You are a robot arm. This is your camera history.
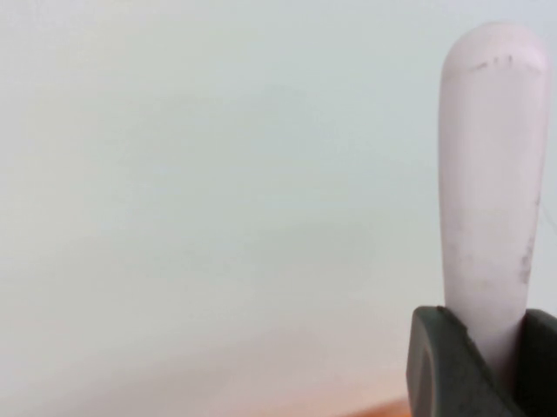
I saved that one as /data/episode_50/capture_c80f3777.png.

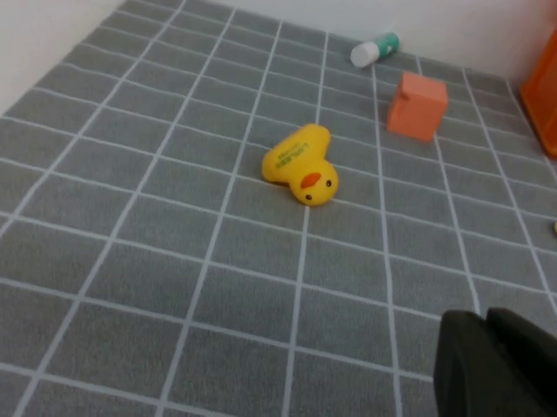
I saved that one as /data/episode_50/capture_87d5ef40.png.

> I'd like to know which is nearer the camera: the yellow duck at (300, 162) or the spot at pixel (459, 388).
spot at pixel (459, 388)
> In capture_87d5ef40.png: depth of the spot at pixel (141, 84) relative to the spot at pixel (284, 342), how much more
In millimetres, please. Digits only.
143
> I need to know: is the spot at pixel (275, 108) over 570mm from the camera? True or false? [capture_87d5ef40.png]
False
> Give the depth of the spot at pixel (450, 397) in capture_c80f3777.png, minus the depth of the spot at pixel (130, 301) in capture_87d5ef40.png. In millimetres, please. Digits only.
-159
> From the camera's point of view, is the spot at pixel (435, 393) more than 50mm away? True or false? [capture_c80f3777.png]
True
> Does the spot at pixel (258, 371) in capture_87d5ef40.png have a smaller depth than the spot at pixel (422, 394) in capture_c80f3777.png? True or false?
False
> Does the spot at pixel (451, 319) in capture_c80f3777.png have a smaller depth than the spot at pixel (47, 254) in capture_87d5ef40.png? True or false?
True
